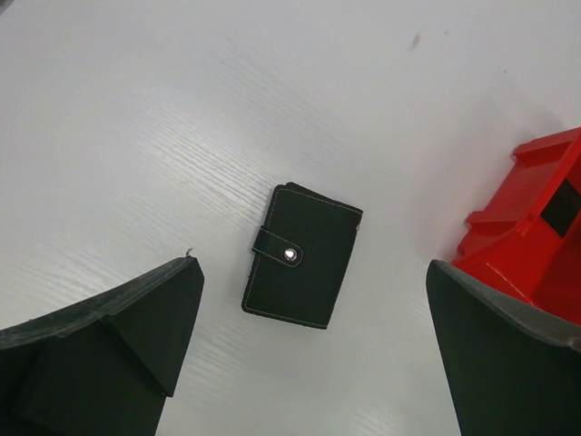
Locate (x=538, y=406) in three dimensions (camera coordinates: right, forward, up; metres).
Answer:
(0.044, 0.066, -0.034)

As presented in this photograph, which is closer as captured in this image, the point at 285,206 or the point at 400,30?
the point at 285,206

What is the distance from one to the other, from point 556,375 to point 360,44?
34.7cm

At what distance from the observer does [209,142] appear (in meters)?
0.325

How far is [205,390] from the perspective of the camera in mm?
319

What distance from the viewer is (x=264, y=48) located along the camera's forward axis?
1.104 feet

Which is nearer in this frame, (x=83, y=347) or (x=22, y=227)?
(x=83, y=347)

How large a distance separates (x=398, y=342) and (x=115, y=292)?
30.1 centimetres

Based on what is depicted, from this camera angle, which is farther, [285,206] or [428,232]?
[428,232]

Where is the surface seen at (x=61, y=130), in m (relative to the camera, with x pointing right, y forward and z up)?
(-0.168, 0.304, 0.064)

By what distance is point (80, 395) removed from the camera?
0.266ft

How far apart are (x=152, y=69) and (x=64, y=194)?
0.116 m

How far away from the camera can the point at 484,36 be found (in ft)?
1.254

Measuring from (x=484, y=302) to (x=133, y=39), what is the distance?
0.322 metres

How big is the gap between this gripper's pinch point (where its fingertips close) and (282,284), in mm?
172

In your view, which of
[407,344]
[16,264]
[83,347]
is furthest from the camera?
[407,344]

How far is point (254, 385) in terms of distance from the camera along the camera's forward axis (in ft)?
1.071

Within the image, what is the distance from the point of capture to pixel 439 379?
0.361 metres

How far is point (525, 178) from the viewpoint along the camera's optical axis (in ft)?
1.137

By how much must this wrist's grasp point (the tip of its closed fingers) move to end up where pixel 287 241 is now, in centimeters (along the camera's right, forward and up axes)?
(-1.1, 16.8, 0.0)

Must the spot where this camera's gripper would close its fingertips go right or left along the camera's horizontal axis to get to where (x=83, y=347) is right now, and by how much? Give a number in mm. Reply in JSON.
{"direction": "left", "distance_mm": 50}

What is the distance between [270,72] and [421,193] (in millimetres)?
175

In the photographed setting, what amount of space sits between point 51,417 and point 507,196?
377 millimetres

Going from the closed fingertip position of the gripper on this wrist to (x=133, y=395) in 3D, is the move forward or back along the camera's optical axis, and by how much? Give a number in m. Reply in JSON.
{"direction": "back", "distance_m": 0.047}

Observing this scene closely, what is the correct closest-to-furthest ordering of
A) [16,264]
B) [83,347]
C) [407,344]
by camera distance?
[83,347], [16,264], [407,344]

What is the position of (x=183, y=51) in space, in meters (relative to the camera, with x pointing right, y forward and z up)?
(-0.085, 0.323, 0.133)

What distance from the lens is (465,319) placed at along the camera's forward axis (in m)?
0.102
